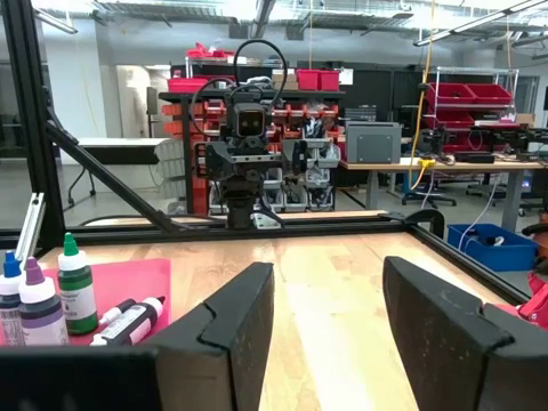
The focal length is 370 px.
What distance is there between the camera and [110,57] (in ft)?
15.12

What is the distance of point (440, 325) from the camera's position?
0.07 metres

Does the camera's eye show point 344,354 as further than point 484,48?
No

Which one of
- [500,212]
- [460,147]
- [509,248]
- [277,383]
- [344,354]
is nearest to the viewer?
[277,383]

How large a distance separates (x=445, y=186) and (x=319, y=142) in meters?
2.55

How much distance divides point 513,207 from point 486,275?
2569mm

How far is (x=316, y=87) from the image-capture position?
224.7 centimetres

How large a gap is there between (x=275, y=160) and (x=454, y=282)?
336 millimetres

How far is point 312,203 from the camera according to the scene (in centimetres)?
241.0

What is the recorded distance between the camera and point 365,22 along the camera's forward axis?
14.697ft

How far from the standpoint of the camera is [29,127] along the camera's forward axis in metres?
0.66

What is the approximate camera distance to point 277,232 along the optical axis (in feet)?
2.48

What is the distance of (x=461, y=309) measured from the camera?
0.225 feet

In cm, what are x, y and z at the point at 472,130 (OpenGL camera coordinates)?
(153.2, 57.8, -276.4)

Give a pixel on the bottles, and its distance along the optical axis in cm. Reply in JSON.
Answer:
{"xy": [42, 299], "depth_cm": 35.6}

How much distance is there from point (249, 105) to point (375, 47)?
4.58 metres

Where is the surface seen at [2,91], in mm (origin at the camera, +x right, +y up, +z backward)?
(-3167, 1329, -4456)

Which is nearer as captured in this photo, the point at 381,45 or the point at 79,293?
the point at 79,293
